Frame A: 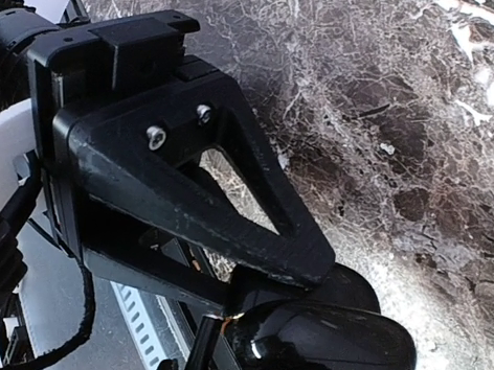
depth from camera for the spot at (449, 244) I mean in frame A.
14.3 centimetres.
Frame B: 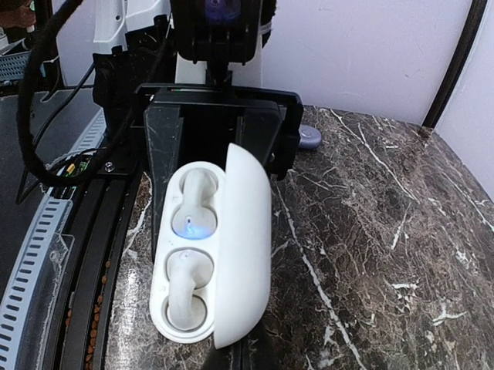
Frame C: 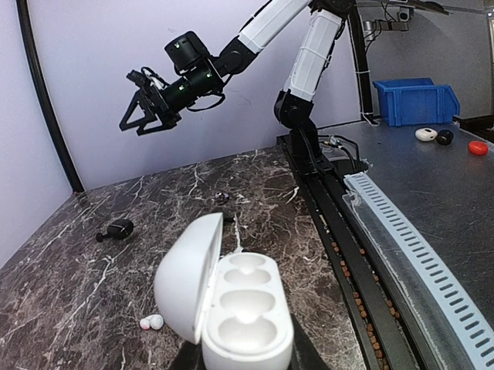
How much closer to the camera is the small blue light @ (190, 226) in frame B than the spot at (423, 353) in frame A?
5.9 centimetres.
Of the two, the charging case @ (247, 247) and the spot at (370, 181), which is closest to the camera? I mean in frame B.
The charging case @ (247, 247).
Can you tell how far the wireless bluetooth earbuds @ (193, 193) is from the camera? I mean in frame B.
9.2 centimetres.
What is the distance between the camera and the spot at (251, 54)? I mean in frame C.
45.1 centimetres.
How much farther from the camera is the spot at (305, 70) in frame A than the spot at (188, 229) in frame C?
10.3 centimetres.
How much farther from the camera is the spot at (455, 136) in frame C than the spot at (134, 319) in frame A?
19.8 centimetres.
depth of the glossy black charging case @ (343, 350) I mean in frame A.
7.6 centimetres.
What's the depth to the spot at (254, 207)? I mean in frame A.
21.8 centimetres.
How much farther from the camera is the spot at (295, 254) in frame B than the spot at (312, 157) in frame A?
8.5 centimetres.
